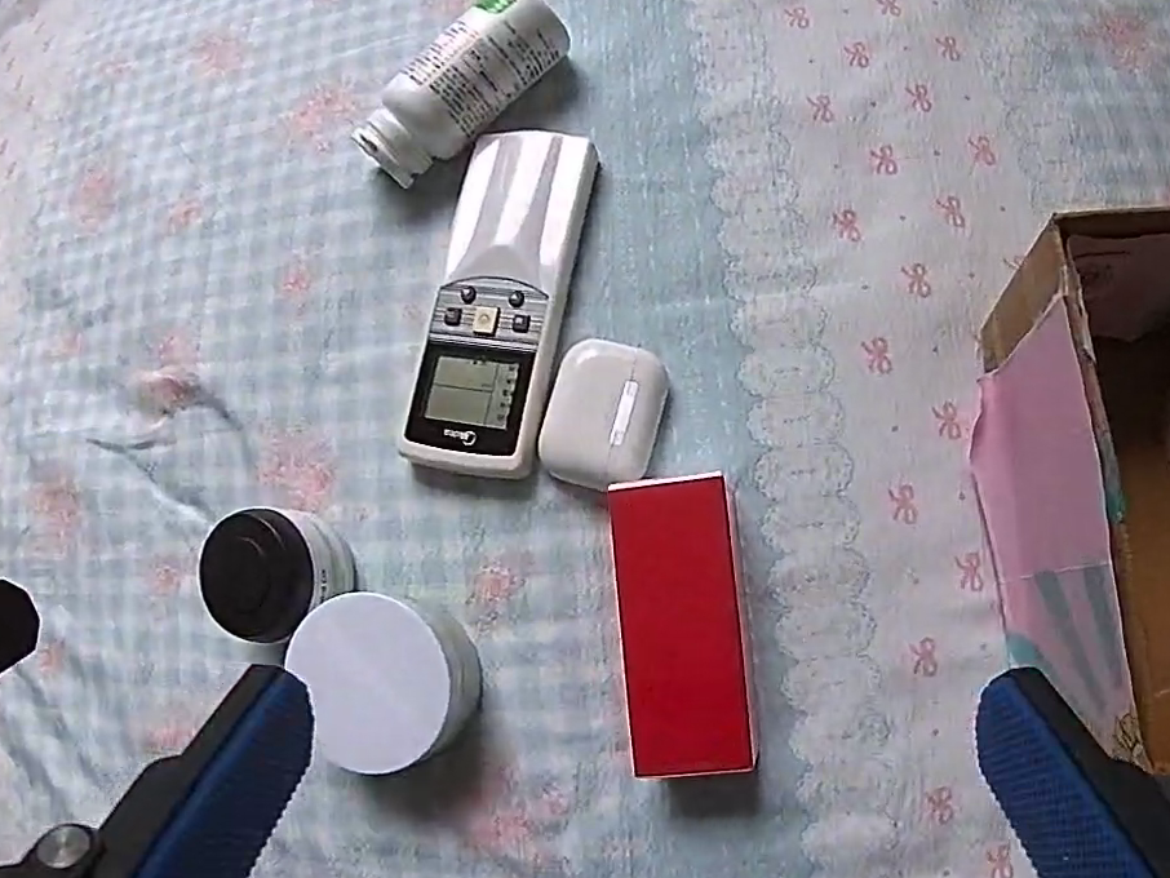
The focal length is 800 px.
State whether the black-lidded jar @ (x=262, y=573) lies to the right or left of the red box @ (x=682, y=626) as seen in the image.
Left.
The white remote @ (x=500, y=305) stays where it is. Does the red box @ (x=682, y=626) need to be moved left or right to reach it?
Left.
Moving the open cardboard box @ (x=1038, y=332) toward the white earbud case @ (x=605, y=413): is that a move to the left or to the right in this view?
Left.
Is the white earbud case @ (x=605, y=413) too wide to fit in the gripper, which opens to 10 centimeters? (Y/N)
N.
